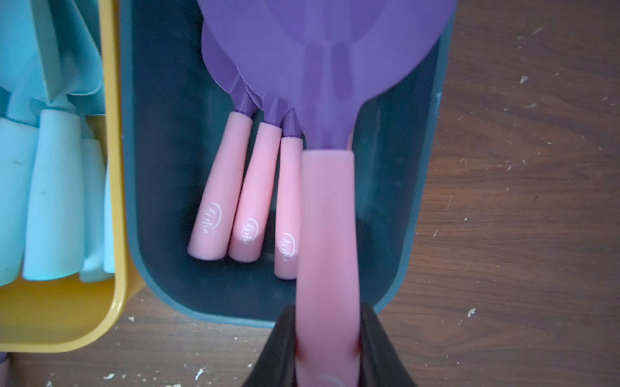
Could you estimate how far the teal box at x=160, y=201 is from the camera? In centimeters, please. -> 13.2 cm
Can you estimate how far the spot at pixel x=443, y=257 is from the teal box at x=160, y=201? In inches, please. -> 9.1 in
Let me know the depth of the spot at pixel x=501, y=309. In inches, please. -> 8.6 in
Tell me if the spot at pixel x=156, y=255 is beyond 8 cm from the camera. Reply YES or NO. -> YES
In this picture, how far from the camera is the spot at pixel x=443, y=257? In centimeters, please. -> 20.6 cm
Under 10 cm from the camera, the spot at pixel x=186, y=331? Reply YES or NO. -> NO
